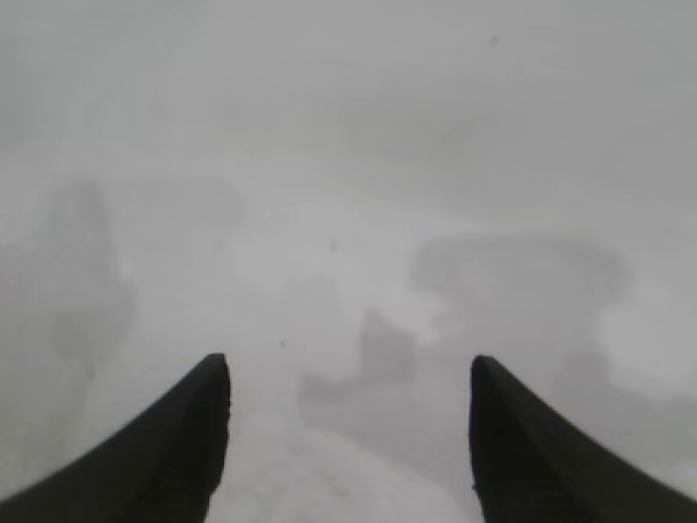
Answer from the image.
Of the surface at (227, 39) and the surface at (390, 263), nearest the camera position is the surface at (390, 263).
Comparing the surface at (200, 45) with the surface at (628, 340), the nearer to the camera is the surface at (628, 340).
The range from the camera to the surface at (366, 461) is 268 millimeters.
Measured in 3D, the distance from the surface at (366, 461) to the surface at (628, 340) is 131 millimeters.
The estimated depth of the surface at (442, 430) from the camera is 261 millimeters.
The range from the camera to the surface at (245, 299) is 302 millimeters.
